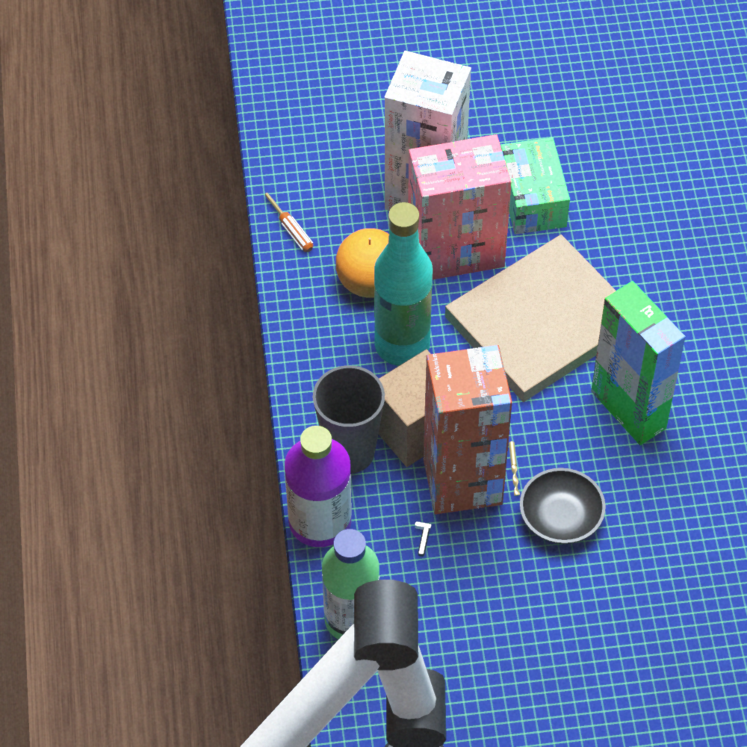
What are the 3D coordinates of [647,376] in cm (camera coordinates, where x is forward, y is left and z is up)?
(222.1, -27.4, -0.3)

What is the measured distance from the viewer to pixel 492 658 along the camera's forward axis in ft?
7.195

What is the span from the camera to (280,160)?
8.304 feet

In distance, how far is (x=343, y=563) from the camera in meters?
2.094

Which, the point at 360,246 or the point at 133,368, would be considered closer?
the point at 360,246

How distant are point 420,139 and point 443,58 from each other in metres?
0.276

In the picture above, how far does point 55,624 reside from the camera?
3046 mm

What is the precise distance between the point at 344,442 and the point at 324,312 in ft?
0.733

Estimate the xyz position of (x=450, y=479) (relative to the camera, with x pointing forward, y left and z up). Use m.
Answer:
(2.225, -0.078, -0.107)

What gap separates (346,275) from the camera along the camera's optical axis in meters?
2.387

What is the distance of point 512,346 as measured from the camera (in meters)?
2.365

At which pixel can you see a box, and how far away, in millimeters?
(421, 115), 2331 millimeters

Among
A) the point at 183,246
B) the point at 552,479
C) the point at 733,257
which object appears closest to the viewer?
the point at 552,479

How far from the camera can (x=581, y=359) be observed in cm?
236.8

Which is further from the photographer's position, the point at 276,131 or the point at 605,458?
the point at 276,131

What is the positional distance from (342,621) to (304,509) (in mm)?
119

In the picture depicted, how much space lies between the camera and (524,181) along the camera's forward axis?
2447 mm

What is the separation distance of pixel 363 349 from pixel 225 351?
0.920 metres
